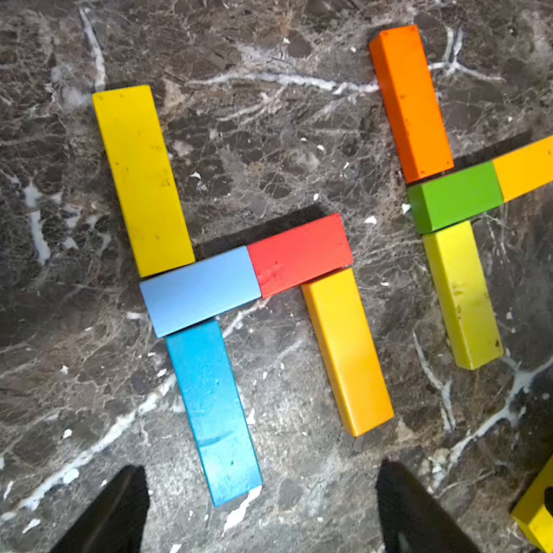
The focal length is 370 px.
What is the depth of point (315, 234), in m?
0.212
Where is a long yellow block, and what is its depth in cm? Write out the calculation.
Position in the image: (126, 116)
Edge pixels: (116, 186), (171, 171)
Span in pixels = sqrt((171 - 116)^2 + (186 - 171)^2) = 57 px
True span: about 2.9 cm
Distance = focal length * true span / span in pixels = 370 * 2.9 / 57 = 18.8 cm
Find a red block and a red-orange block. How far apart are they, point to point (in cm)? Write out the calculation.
Red block: at (307, 251), depth: about 21.0 cm
Red-orange block: at (397, 50), depth: about 22.9 cm
Gap across the image: about 13.3 cm
Depth gap = 22.9 - 21.0 = 1.9 cm
Straight-line distance = sqrt(gap across the image^2 + depth gap^2) = sqrt(13.3^2 + 1.9^2) = 13.4 cm
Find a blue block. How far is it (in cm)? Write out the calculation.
Position in the image: (198, 357)
Edge pixels: (191, 328), (239, 495)
Span in pixels = sqrt((239 - 191)^2 + (495 - 328)^2) = 174 px
True span: about 9.0 cm
Distance = focal length * true span / span in pixels = 370 * 9.0 / 174 = 19.1 cm
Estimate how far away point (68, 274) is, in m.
0.192
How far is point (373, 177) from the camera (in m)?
0.240
